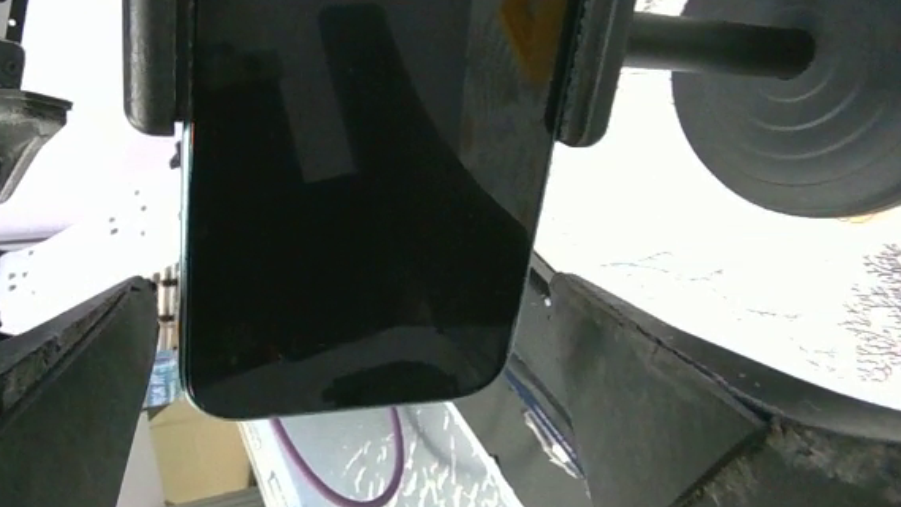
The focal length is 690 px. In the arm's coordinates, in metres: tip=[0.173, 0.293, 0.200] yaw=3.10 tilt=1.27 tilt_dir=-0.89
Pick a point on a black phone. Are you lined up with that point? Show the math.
Black phone: pixel (371, 138)
Spot straight below the gripper: (868, 236)
Error right in the image ≈ 0.025 m (as if seen from straight overhead; perspective puts the point's pixel left of the landing spot)
Error up in the image ≈ 0.032 m
Image right, in the arm's axes = (cos(yaw), sin(yaw)) = (cos(3.10), sin(3.10)) = (-0.999, 0.042)
Image up, in the arm's axes = (-sin(yaw), cos(yaw)) = (-0.042, -0.999)
Move = error right × image right + error up × image up = 0.025 × (-0.999, 0.042) + 0.032 × (-0.042, -0.999) = (-0.026, -0.031) m
Target = tip + move = (0.173, 0.293) + (-0.026, -0.031) = (0.147, 0.262) m
Distance to move = √((-0.026)² + (-0.031)²) = 0.040 m
Lined up (within 0.02 m)? 0.040 ≥ 0.02, so no
